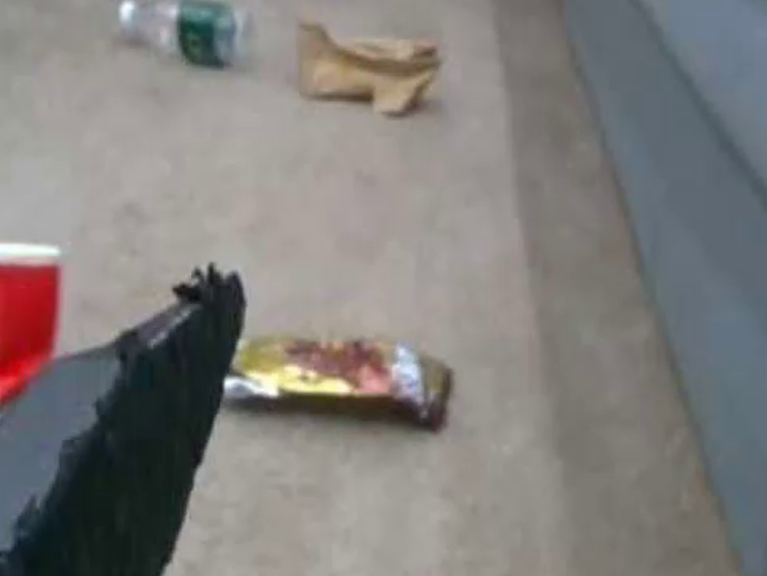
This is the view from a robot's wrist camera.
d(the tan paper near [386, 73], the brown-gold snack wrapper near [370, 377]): 51.6 centimetres
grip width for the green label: 7.2 centimetres
